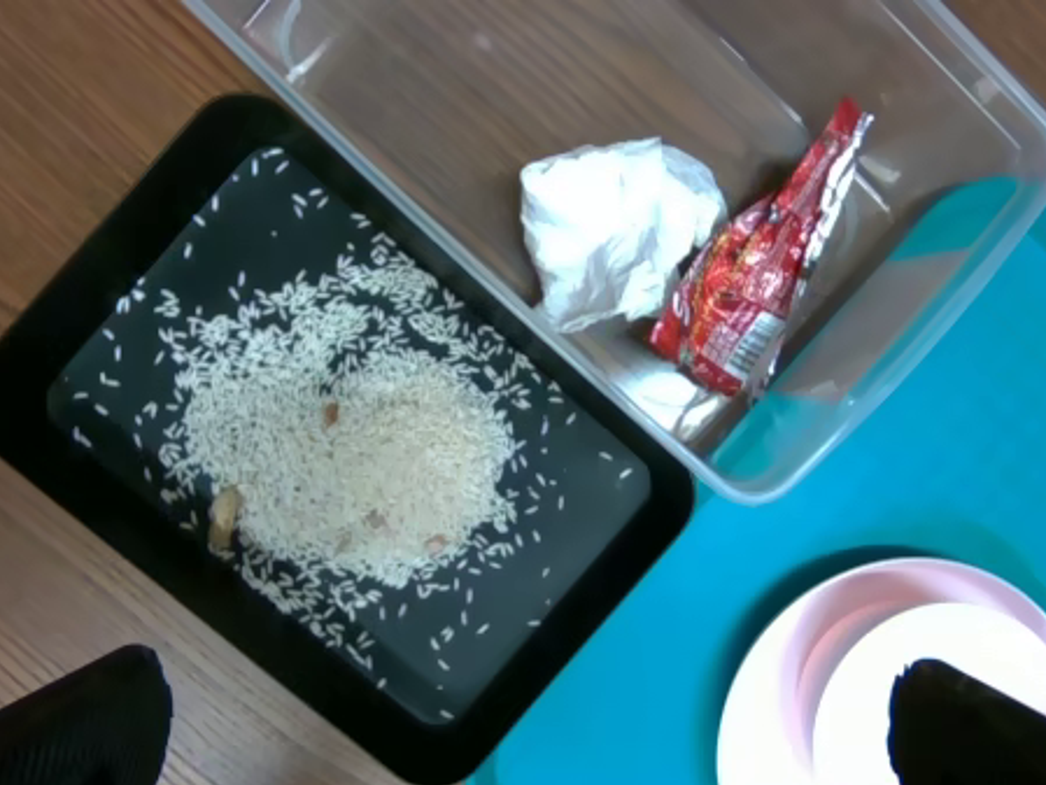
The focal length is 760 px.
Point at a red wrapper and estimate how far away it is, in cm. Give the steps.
Location: (765, 259)
Opposite edges: (694, 377), (870, 114)
Size in the image = √((870 − 694)² + (377 − 114)²) = 316 px
Actual size ≈ 13.3 cm
Depth = focal length × actual size / size in the image = 760 × 13.3 / 316 = 32.0 cm
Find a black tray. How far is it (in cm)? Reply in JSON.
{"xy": [45, 385], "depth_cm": 34.4}
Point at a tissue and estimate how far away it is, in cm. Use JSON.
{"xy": [602, 222], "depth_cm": 31.2}
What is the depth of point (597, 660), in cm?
36.8
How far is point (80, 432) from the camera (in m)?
0.35
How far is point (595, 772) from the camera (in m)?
0.37
